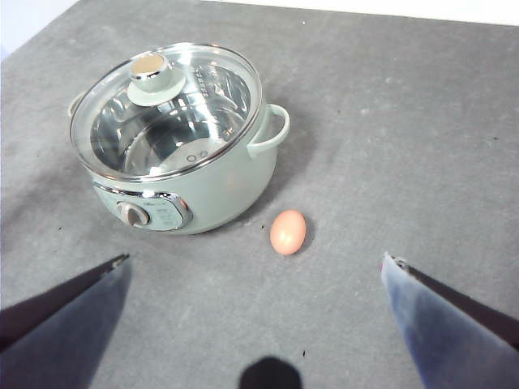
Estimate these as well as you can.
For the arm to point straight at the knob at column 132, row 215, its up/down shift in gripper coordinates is 0.103 m down.
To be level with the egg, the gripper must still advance 0.276 m.
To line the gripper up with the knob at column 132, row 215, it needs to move 0.152 m left.
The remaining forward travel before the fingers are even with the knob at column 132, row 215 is 0.267 m.
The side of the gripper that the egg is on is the right.
